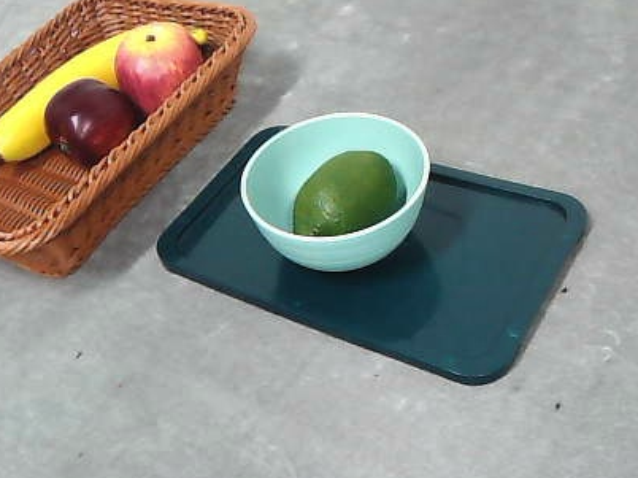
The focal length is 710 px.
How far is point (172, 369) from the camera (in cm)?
45.4
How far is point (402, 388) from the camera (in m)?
0.419
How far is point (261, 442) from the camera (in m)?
0.411
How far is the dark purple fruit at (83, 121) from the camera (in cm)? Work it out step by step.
True span ≈ 6.0 cm
Edge pixels: (58, 147), (114, 91)
Apparent span = √((114 − 58)² + (147 − 91)²) = 79 px
Distance from the camera = focal length × true span / apparent span = 710 × 6.0 / 79 = 53.9 cm
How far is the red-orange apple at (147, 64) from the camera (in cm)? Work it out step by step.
True span ≈ 7.1 cm
Edge pixels: (122, 90), (185, 28)
Apparent span = √((185 − 122)² + (90 − 28)²) = 88 px
Distance from the camera = focal length × true span / apparent span = 710 × 7.1 / 88 = 57.3 cm
